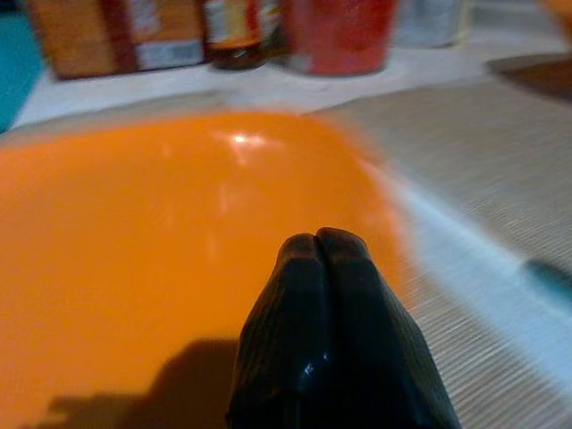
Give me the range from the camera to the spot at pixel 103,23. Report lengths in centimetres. 36.0
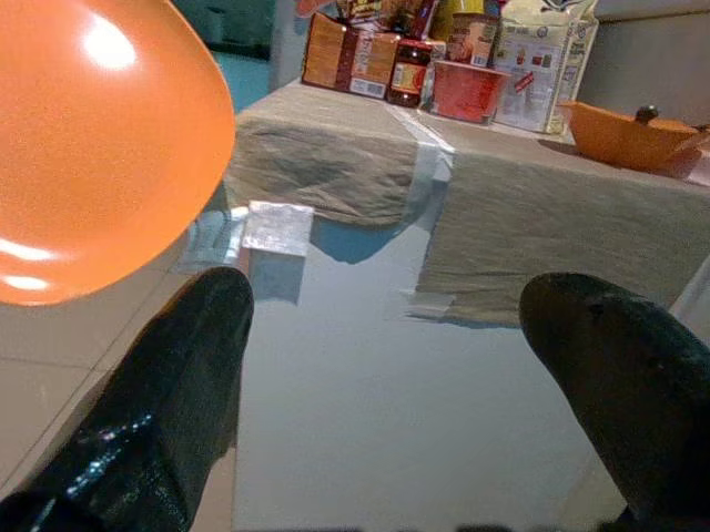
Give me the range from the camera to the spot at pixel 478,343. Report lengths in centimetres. 57.1
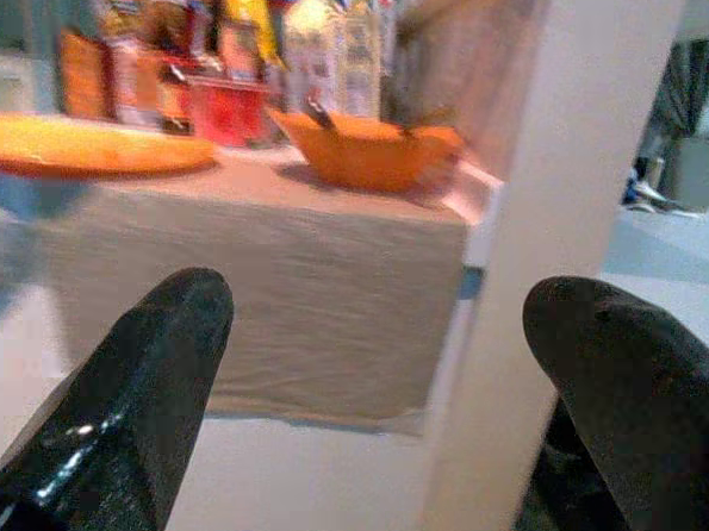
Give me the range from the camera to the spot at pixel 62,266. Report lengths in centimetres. 37.0
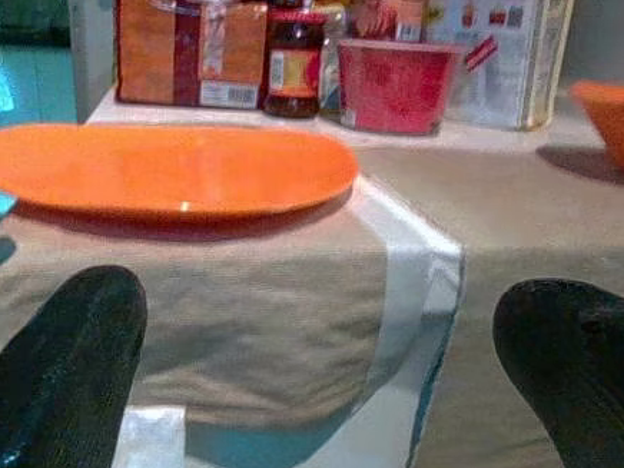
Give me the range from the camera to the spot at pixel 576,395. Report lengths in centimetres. 8.1
